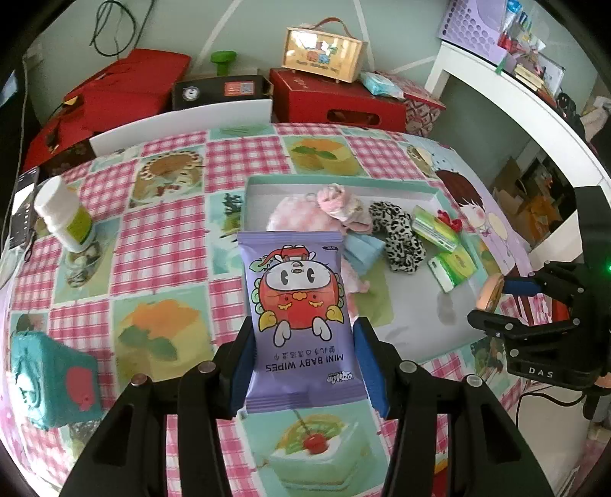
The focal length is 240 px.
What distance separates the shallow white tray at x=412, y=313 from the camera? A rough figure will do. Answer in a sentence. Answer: The shallow white tray at x=412, y=313 is at a depth of 232 millimeters.
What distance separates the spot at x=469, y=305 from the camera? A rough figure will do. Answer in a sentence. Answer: The spot at x=469, y=305 is at a depth of 248 millimeters.
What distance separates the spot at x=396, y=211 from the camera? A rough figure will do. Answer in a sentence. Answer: The spot at x=396, y=211 is at a depth of 252 millimeters.
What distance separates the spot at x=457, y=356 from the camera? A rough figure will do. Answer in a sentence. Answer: The spot at x=457, y=356 is at a depth of 214 millimeters.
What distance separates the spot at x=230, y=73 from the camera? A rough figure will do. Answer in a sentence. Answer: The spot at x=230, y=73 is at a depth of 501 millimeters.
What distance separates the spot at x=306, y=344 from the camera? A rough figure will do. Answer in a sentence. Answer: The spot at x=306, y=344 is at a depth of 110 millimeters.
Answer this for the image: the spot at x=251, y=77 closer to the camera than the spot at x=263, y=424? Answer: no
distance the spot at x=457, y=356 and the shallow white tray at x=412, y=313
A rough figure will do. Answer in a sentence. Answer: Taking depth into account, the spot at x=457, y=356 and the shallow white tray at x=412, y=313 are 82 millimeters apart.
